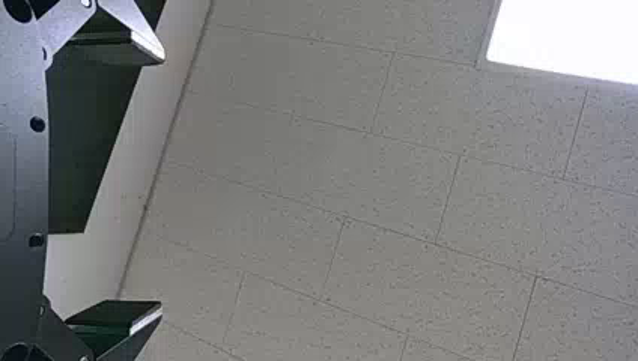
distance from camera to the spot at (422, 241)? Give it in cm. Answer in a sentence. The z-distance from the camera to the spot at (422, 241) is 103.9 centimetres.
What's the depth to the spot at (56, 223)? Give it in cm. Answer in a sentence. From where the picture was taken, the spot at (56, 223) is about 96.6 centimetres away.
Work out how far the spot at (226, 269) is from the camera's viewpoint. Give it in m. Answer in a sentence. Relative to the camera, the spot at (226, 269) sits at a depth of 1.191 metres.
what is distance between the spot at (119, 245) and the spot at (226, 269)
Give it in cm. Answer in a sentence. A string stretched from the spot at (119, 245) to the spot at (226, 269) would measure 42.7 centimetres.
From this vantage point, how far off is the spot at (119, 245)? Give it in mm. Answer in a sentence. The depth of the spot at (119, 245) is 1225 millimetres.
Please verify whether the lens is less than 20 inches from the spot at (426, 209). nope
